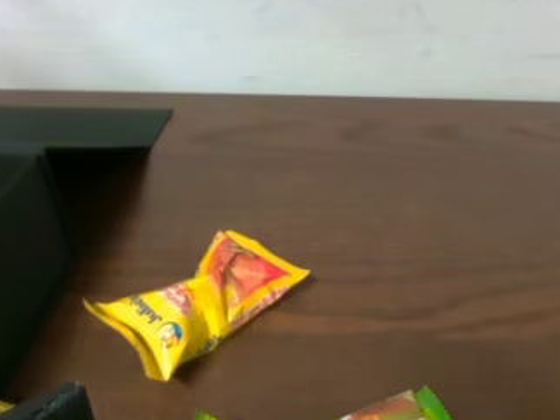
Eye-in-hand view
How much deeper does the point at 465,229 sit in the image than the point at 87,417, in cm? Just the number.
29.8
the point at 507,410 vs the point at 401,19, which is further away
point at 401,19
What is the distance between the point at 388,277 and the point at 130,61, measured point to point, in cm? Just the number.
41.1
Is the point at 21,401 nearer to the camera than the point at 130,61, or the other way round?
point at 21,401
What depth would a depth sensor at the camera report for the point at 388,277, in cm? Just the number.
36.1
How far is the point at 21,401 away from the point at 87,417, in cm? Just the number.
23.3
